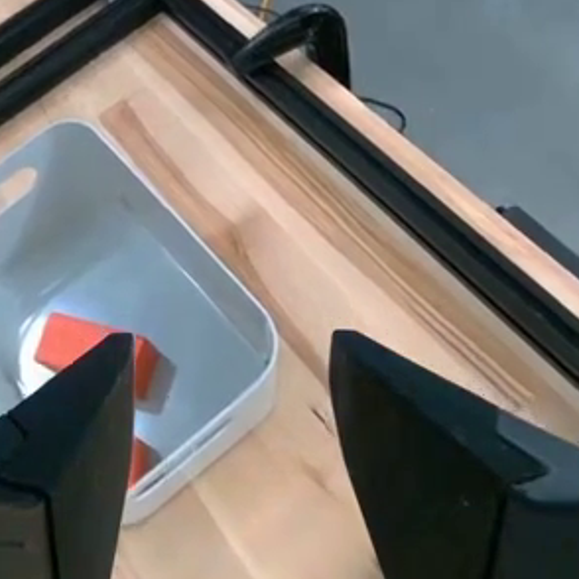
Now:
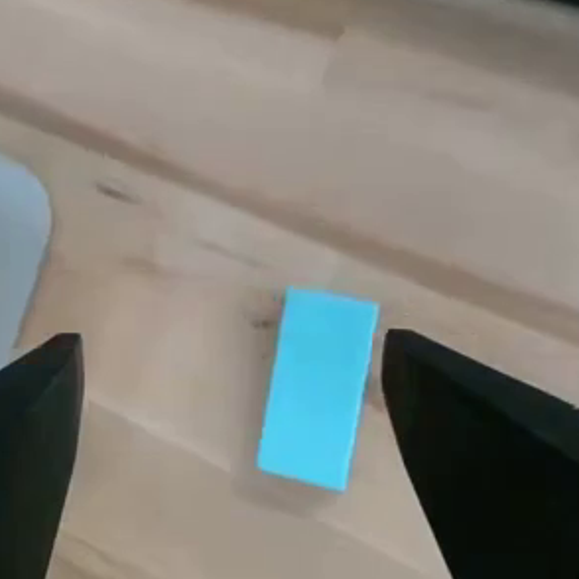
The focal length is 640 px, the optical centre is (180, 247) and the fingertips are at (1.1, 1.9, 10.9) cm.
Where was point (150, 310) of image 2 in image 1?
[306, 509]
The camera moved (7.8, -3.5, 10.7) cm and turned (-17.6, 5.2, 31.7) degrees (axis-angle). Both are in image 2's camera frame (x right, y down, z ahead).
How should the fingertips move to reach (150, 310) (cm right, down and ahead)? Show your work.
In image 1: (306, 509)
Lens distortion: small
Corrected for the turn = (306, 509) rotated by (17.6, -5.2, -31.7) degrees = (302, 225)
Disparity in x = 302 - 150 = 152 px
Pixels from centre = 302 - 180 = 122 px
Depth = (focal length * move right - pixels from centre * move ahead) / disparity = (640 * 7.8 - 122 * 10.7) / 152 = (4992 - 1305.4) / 152 = 3686.6 / 152 = 24.3 cm
Right of the camera = (x - centre x) * depth / focal length = (150 - 180) * 24.3 / 640 = -1.1 cm
Down from the camera = (y - centre y) * depth / focal length = (310 - 247) * 24.3 / 640 = 2.4 cm
Offset = (right, down, depth) - fingertips = (-1.1, 2.4, 24.3) - (1.1, 1.9, 10.9) = (-2.2, 0.5, 13.4) cm
Between the fingers? no
